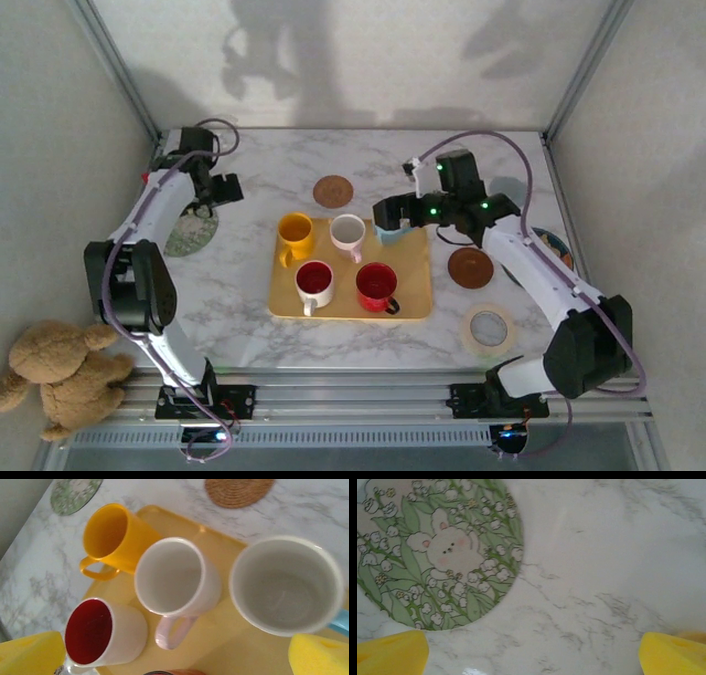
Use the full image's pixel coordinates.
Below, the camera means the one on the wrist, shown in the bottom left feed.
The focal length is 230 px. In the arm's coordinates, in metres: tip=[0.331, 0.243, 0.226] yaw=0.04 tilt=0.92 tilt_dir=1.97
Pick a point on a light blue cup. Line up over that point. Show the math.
Light blue cup: at (285, 586)
Where the gripper would land: (252, 651)
Gap right in the picture ≈ 0.047 m
Gap up in the picture ≈ 0.069 m
Picture right, in the arm's axes = (cos(yaw), sin(yaw)) = (cos(0.04), sin(0.04)) = (0.999, 0.040)
Picture up, in the arm's axes = (-sin(yaw), cos(yaw)) = (-0.040, 0.999)
Move = gap right * picture right + gap up * picture up = 0.047 * (0.999, 0.040) + 0.069 * (-0.040, 0.999) = (0.044, 0.071) m
Target = tip + move = (0.331, 0.243) + (0.044, 0.071) = (0.375, 0.314) m
Length of the move = sqrt(0.044^2 + 0.071^2) = 0.084 m
Lined up already (within 0.02 m)? 0.084 >= 0.02, so no
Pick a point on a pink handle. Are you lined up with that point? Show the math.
Pink handle: at (164, 638)
Where the gripper would land: (252, 651)
Gap right in the picture ≈ -0.072 m
Gap up in the picture ≈ 0.010 m
Picture right, in the arm's axes = (cos(yaw), sin(yaw)) = (cos(0.04), sin(0.04)) = (0.999, 0.040)
Picture up, in the arm's axes = (-sin(yaw), cos(yaw)) = (-0.040, 0.999)
Move = gap right * picture right + gap up * picture up = -0.072 * (0.999, 0.040) + 0.010 * (-0.040, 0.999) = (-0.072, 0.007) m
Target = tip + move = (0.331, 0.243) + (-0.072, 0.007) = (0.259, 0.250) m
Length of the move = sqrt((-0.072)^2 + 0.007^2) = 0.072 m
Lined up (within 0.02 m)? 0.072 >= 0.02, so no
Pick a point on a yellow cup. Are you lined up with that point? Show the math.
Yellow cup: at (114, 536)
Where the gripper would land: (252, 651)
Gap right in the picture ≈ -0.175 m
Gap up in the picture ≈ 0.161 m
Picture right, in the arm's axes = (cos(yaw), sin(yaw)) = (cos(0.04), sin(0.04)) = (0.999, 0.040)
Picture up, in the arm's axes = (-sin(yaw), cos(yaw)) = (-0.040, 0.999)
Move = gap right * picture right + gap up * picture up = -0.175 * (0.999, 0.040) + 0.161 * (-0.040, 0.999) = (-0.181, 0.154) m
Target = tip + move = (0.331, 0.243) + (-0.181, 0.154) = (0.150, 0.397) m
Length of the move = sqrt((-0.181)^2 + 0.154^2) = 0.238 m
Lined up (within 0.02 m)? 0.238 >= 0.02, so no
